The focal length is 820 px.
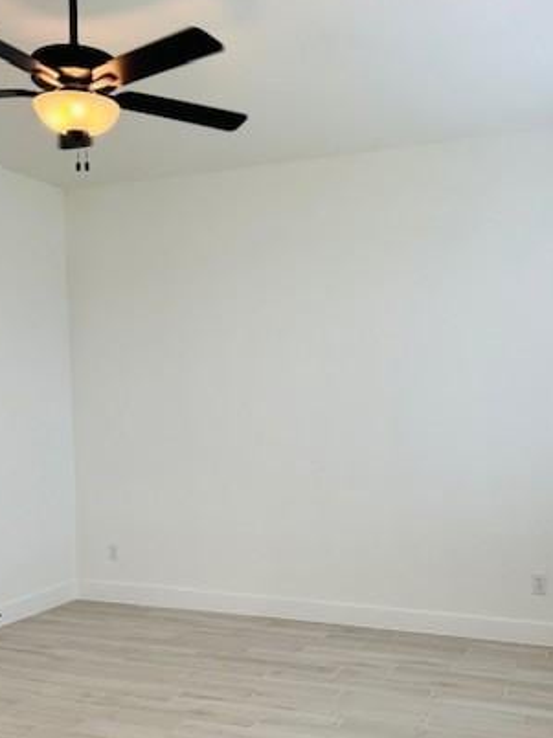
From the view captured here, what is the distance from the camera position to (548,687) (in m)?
3.83

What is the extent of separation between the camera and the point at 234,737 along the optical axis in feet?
10.9

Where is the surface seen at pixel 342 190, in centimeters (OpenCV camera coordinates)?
(41, -108, 513)

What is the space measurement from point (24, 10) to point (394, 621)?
3.71 m

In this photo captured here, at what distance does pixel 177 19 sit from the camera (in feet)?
10.7

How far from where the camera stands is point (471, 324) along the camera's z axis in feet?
15.7

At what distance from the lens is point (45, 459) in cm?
565

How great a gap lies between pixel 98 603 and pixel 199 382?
174 centimetres

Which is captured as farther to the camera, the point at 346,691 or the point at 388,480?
the point at 388,480

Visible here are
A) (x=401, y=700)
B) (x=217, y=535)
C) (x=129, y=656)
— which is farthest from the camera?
(x=217, y=535)

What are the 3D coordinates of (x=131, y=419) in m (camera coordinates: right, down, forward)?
(-1.01, 0.36, 5.74)

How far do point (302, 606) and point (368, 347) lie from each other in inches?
66.8

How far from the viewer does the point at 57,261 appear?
5.89m

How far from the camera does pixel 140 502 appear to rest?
5684 millimetres

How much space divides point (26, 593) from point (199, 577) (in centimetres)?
115

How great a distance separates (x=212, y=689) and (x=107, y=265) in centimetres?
310

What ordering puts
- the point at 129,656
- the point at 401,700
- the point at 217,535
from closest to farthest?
the point at 401,700 < the point at 129,656 < the point at 217,535

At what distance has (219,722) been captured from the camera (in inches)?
138

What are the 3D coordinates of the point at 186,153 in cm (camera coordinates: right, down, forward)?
(-53, -127, 504)

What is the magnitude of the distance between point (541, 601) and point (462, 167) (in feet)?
8.29

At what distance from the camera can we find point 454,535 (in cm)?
477

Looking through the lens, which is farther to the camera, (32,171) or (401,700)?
(32,171)

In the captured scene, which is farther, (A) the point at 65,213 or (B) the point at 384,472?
(A) the point at 65,213
